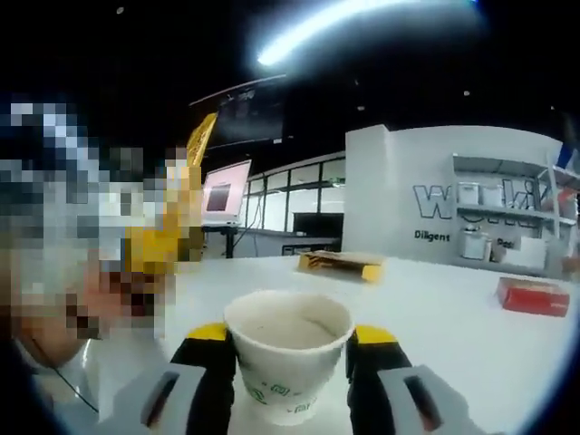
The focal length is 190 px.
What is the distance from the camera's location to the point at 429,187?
2072mm

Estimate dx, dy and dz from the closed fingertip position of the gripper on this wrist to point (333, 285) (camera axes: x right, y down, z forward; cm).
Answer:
(8.5, 6.2, 30.7)

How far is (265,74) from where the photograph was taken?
5.442 ft

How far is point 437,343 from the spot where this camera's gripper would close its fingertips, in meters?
0.20

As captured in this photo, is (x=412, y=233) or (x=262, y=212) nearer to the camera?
(x=412, y=233)

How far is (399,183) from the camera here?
2388 millimetres

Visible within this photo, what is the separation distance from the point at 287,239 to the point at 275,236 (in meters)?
0.17

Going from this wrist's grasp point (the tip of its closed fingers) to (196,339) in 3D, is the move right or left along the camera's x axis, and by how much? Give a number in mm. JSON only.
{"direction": "left", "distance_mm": 59}

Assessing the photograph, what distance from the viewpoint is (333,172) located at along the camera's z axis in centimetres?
384.0

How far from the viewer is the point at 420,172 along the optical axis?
2.14m

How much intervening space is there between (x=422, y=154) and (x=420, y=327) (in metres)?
2.84

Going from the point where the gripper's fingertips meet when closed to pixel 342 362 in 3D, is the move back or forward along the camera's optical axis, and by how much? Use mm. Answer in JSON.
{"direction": "forward", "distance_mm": 30}

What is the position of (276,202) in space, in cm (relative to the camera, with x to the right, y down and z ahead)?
(-40.7, -90.0, 511.1)

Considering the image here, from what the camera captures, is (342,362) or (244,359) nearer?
(244,359)

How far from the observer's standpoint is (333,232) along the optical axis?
3.47m

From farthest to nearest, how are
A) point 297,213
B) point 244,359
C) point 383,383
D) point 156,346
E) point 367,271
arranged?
point 297,213 → point 367,271 → point 156,346 → point 244,359 → point 383,383

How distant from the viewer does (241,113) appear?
652mm

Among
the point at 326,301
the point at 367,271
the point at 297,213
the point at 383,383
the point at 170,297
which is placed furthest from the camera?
the point at 297,213

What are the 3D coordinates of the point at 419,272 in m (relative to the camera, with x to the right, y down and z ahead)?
(0.481, 0.138, 0.602)

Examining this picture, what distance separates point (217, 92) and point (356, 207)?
8.098 ft

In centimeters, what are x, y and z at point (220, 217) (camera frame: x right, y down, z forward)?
(-28.5, -7.2, 72.8)

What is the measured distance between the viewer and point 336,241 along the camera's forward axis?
3.08m

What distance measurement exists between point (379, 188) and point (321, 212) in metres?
1.71

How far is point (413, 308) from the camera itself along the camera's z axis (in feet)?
0.93

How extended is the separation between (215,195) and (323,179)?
11.748 feet

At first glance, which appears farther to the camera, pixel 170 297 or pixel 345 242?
pixel 345 242

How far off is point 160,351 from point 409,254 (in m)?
2.79
